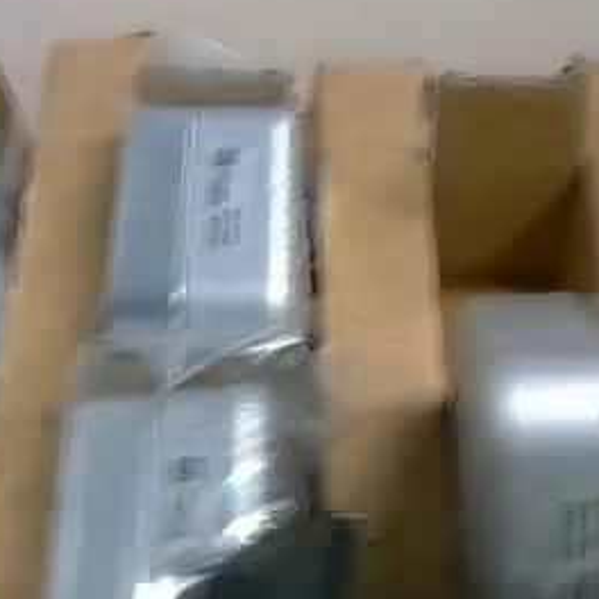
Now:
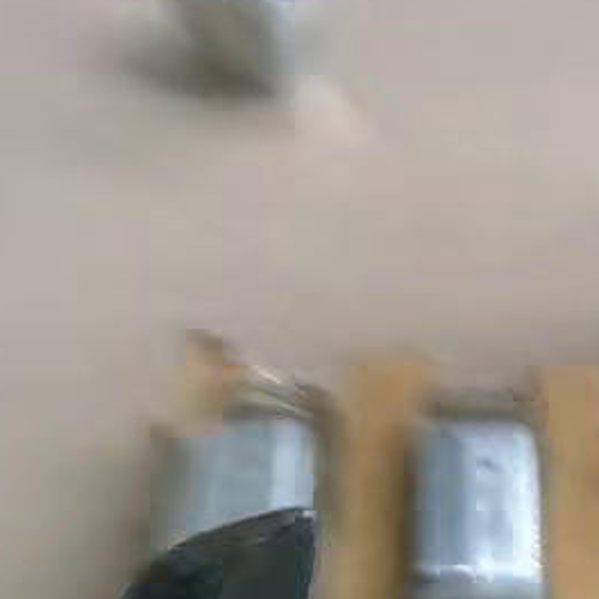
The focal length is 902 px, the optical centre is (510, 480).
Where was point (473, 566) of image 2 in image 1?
[192, 287]
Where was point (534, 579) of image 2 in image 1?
[284, 302]
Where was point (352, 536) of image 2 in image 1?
[31, 265]
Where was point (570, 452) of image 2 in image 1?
[357, 162]
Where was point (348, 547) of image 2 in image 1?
[23, 281]
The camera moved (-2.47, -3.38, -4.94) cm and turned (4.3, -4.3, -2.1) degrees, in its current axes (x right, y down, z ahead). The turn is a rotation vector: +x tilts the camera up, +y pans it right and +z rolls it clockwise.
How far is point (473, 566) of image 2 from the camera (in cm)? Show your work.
In image 1: (192, 287)
Lens distortion: small
Without the rotation = (192, 287) rotated by (-4.3, 4.3, 2.1) degrees = (276, 351)
Disparity in y = 351 - 566 = -215 px
Pixels from centre = 351 - 480 = -129 px
Depth = (focal length * move down - pixels from centre * move ahead) / disparity = (902 * (-3.38) - (-129) * (-4.94)) / (-215) = (-3048.76 - 637.26) / (-215) = -3686.02 / (-215) = 17.1 cm
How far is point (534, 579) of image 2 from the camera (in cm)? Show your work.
In image 1: (284, 302)
Lens distortion: small
Without the rotation = (284, 302) rotated by (-4.3, 4.3, 2.1) degrees = (362, 367)
Disparity in y = 367 - 579 = -212 px
Pixels from centre = 367 - 480 = -113 px
Depth = (focal length * move down - pixels from centre * move ahead) / disparity = (902 * (-3.38) - (-113) * (-4.94)) / (-212) = (-3048.76 - 558.22) / (-212) = -3606.98 / (-212) = 17.0 cm
